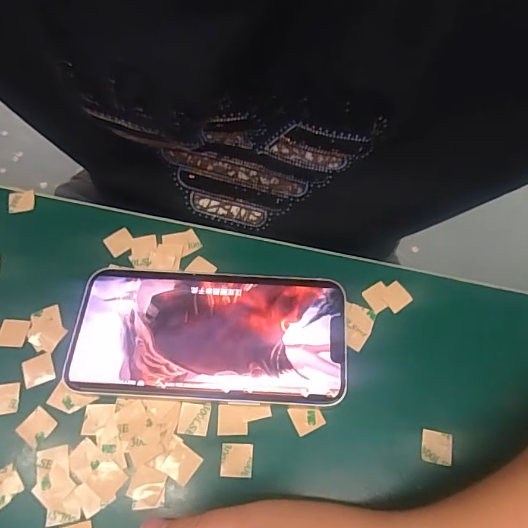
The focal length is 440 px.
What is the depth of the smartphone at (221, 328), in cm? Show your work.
Edge pixels: (74, 328), (345, 344)
Physical size parallel to the image plane ≈ 14.8 cm
Size in pixels = √((345 - 74)² + (344 - 328)²) = 271 px
Depth = focal length × physical size / size in pixels = 440 × 14.8 / 271 = 24.0 cm
